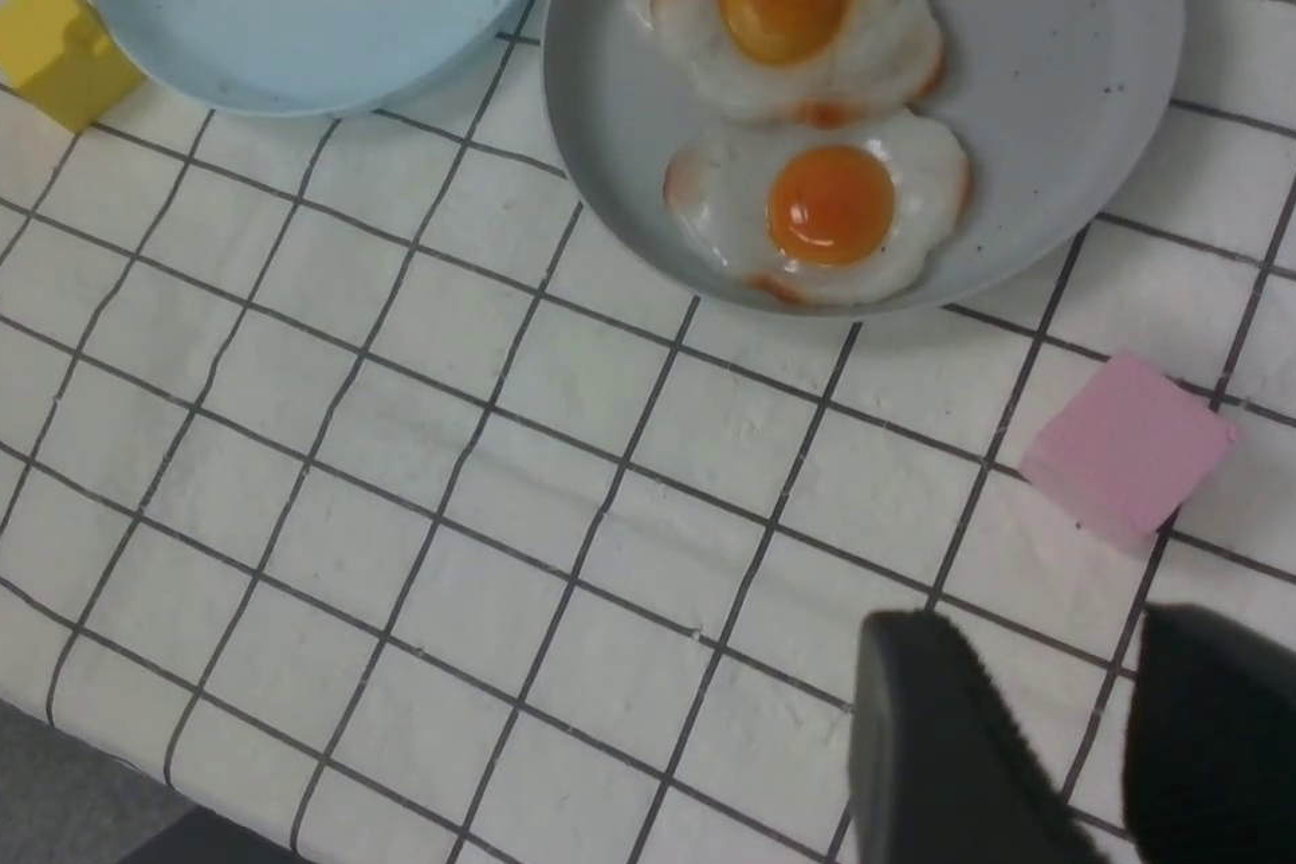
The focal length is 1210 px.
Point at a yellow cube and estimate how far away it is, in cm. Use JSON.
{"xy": [71, 73], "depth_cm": 42.6}
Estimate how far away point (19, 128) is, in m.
0.457
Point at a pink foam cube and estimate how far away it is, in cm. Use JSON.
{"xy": [1132, 444], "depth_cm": 30.4}
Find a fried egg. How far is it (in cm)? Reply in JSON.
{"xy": [816, 209], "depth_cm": 36.2}
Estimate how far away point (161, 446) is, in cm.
41.1
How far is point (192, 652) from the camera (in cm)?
39.1
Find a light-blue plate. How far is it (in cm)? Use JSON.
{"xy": [297, 8], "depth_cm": 43.7}
